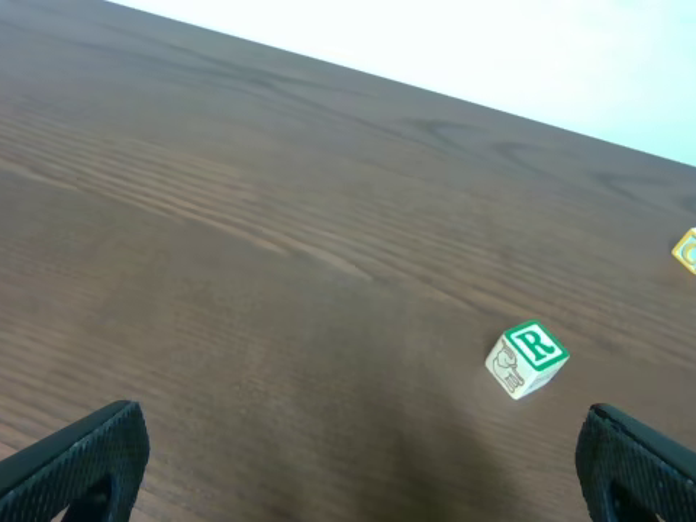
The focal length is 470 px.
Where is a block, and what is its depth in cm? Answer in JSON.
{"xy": [527, 357], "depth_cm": 26.4}
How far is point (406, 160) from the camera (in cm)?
45.3
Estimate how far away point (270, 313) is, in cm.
29.2
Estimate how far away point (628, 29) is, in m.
0.51
